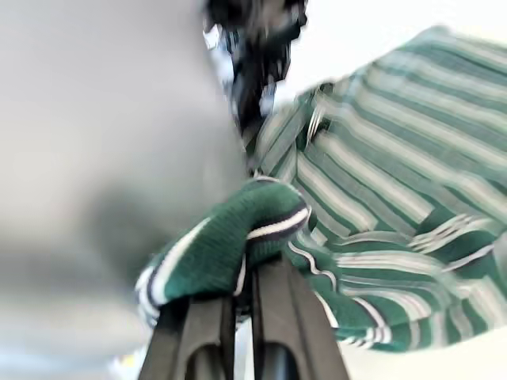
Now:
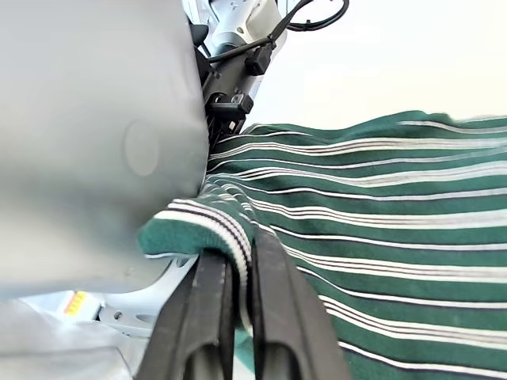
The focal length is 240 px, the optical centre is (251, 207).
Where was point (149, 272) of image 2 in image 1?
hidden
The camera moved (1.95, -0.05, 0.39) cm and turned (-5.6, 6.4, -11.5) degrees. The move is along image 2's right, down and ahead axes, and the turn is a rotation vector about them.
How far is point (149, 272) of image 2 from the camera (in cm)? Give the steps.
Same point in image 1: hidden, so can't triangulate
Estimated depth ≈ 11.4 cm
